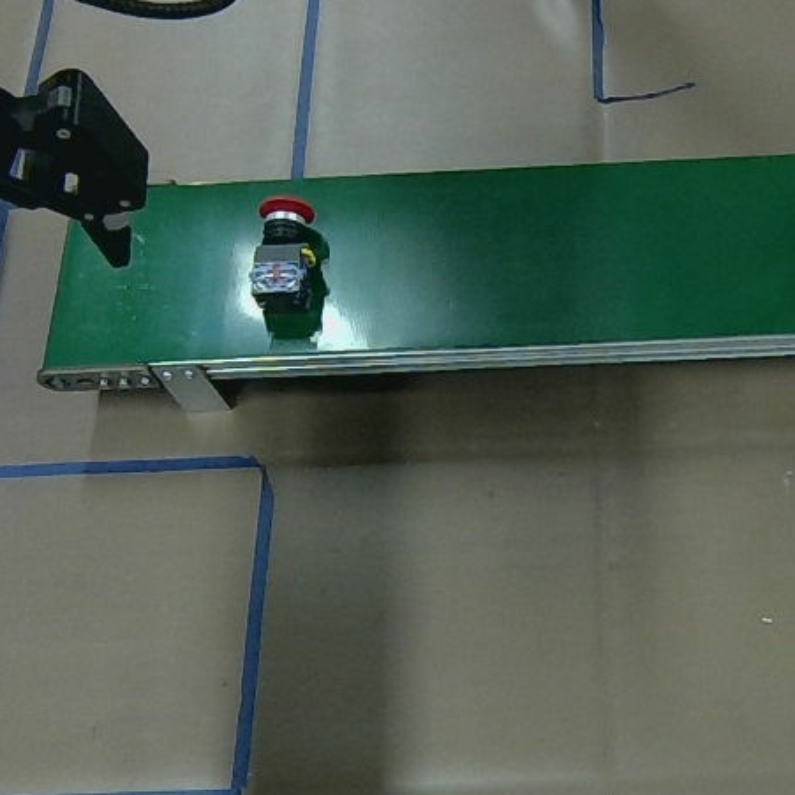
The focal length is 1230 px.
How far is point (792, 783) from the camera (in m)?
0.780
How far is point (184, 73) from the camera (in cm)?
104.9
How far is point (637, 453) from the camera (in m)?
0.879
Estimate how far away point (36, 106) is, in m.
0.474
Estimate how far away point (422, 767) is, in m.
0.798
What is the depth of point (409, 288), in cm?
86.9
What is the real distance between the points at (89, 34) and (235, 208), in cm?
31.8
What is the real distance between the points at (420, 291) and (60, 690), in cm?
36.5
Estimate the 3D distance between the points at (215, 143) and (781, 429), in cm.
52.7
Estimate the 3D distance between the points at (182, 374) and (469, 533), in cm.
23.2
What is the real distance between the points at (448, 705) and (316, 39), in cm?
59.3
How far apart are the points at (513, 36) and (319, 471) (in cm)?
42.3
